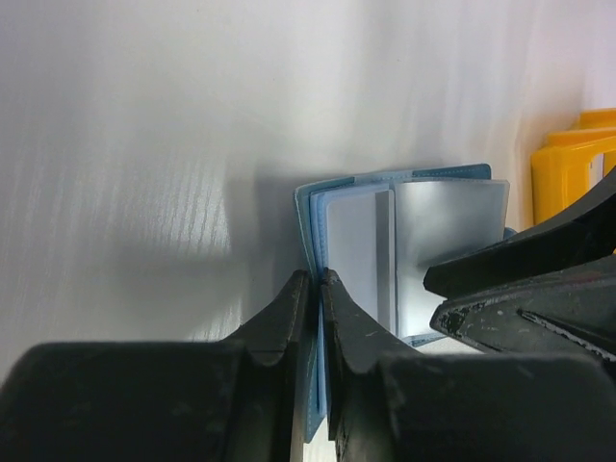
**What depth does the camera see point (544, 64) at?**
About 0.324 meters from the camera.

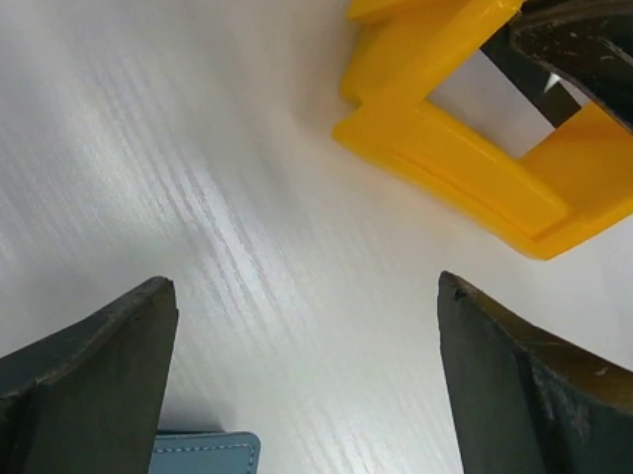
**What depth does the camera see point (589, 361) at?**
About 0.091 meters from the camera.

